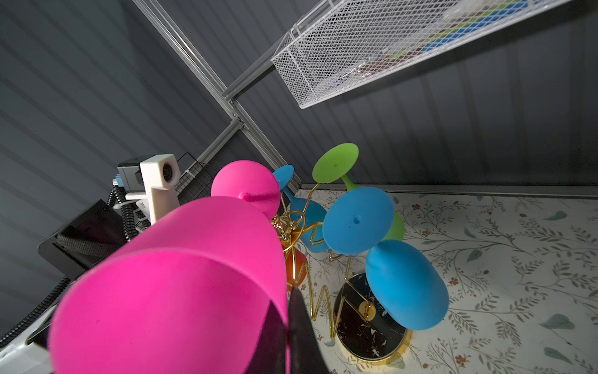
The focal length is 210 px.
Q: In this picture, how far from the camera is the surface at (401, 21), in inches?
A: Roughly 11.2 inches.
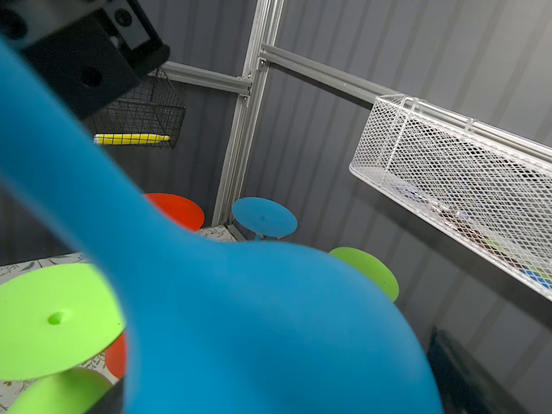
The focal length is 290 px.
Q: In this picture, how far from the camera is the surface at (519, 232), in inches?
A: Roughly 12.1 inches.
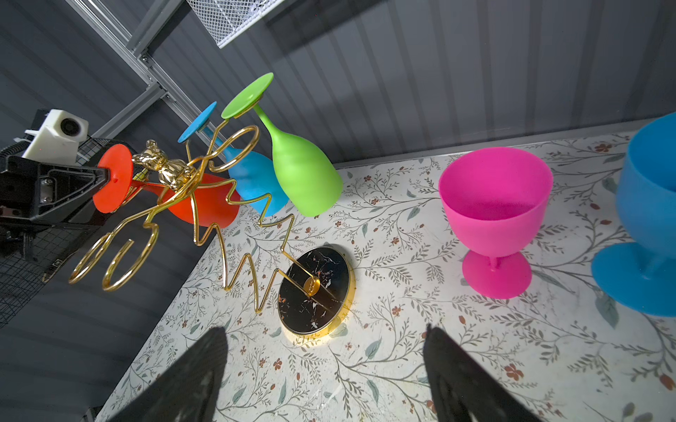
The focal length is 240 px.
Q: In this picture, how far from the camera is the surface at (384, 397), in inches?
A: Roughly 11.7 inches.
